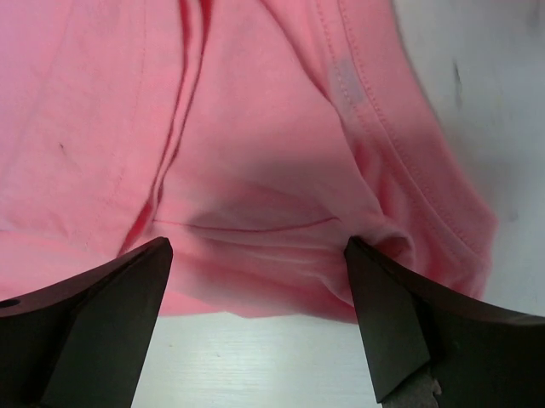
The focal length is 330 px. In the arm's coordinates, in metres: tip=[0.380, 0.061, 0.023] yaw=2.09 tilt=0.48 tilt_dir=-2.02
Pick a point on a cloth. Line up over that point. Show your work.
Cloth: pixel (254, 132)
Spot straight below the gripper: (260, 242)
Error right in the picture ~ -0.004 m
Error up in the picture ~ 0.049 m
Picture right, in the arm's axes = (cos(yaw), sin(yaw)) = (cos(2.09), sin(2.09)) = (-0.496, 0.868)
Picture up, in the arm's axes = (-sin(yaw), cos(yaw)) = (-0.868, -0.496)
Move = error right * picture right + error up * picture up = -0.004 * (-0.496, 0.868) + 0.049 * (-0.868, -0.496) = (-0.041, -0.028) m
Target = tip + move = (0.380, 0.061) + (-0.041, -0.028) = (0.339, 0.033) m
Distance to move = sqrt((-0.041)**2 + (-0.028)**2) = 0.050 m
Lined up already (within 0.02 m)? 0.050 >= 0.02, so no
